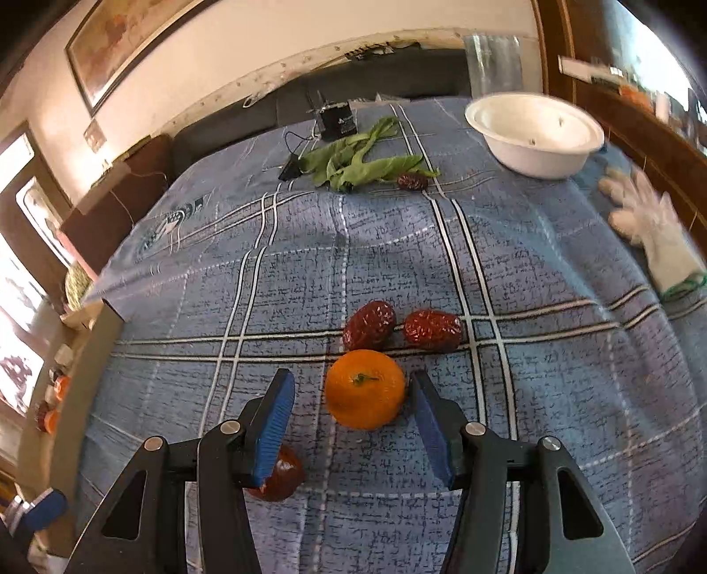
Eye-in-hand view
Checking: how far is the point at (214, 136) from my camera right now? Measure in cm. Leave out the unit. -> 113.0
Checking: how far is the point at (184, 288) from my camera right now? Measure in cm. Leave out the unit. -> 22.4
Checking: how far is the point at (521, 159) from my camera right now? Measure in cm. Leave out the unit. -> 18.2
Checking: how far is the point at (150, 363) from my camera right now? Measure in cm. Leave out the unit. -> 18.2
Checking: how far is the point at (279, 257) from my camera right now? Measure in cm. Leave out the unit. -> 20.2
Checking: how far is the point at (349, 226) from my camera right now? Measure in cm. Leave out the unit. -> 20.2
